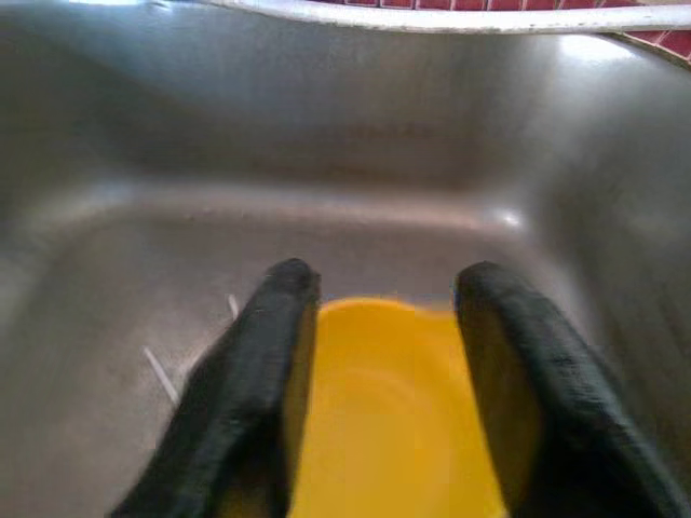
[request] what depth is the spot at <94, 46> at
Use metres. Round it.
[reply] 0.23
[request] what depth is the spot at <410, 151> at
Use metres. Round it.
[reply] 0.27
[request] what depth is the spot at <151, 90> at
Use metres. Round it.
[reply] 0.25
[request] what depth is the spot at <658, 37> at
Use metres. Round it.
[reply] 0.21
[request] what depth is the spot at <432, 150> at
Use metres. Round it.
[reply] 0.27
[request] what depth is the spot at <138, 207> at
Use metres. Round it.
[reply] 0.30
